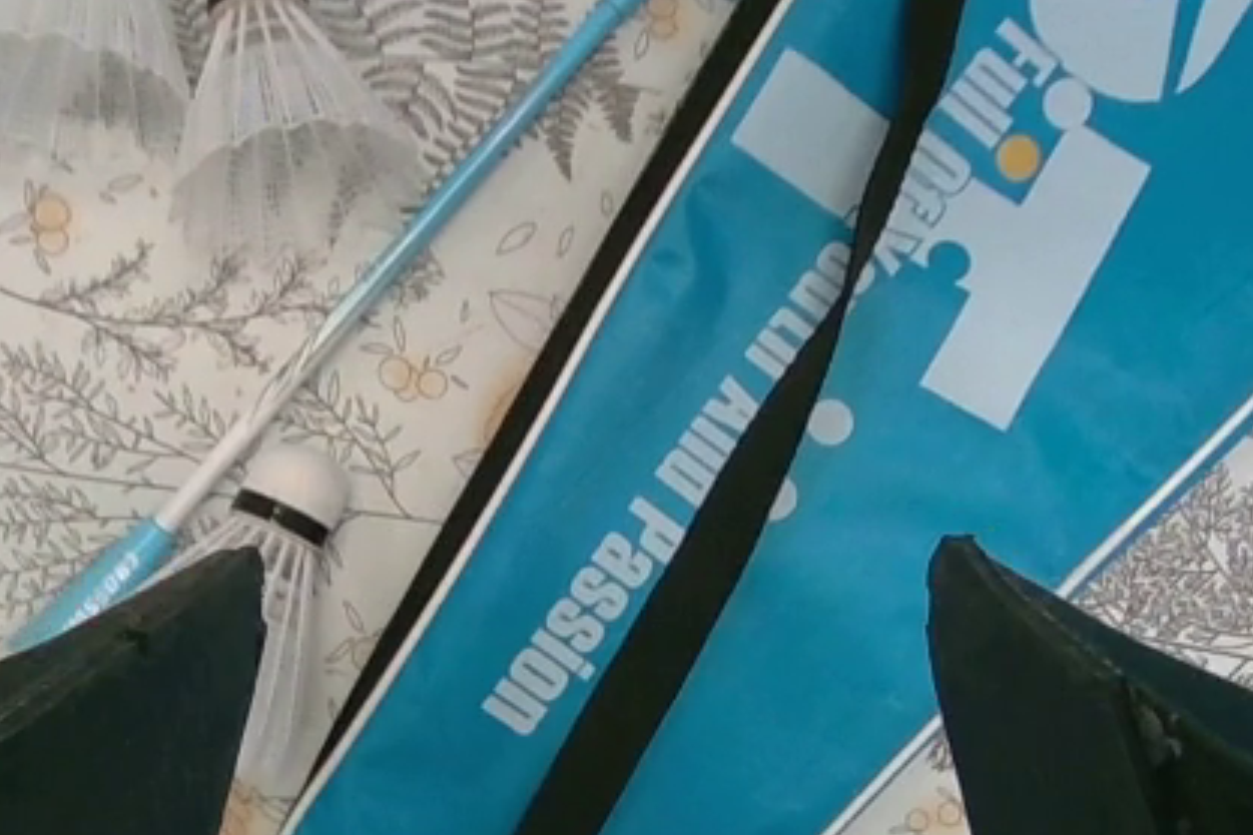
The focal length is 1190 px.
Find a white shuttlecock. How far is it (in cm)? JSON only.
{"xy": [292, 157], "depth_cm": 32.4}
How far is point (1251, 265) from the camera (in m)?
0.310
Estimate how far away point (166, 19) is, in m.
0.301
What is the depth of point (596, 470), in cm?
30.3
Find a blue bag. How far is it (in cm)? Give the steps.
Location: (1107, 157)
Edge pixels: (677, 122), (1105, 557)
Span in pixels = sqrt((1105 - 677)^2 + (557 - 122)^2) = 610 px
Physical span ≈ 15.8 cm
Distance from the camera = focal length * physical span / span in pixels = 1190 * 15.8 / 610 = 30.8 cm
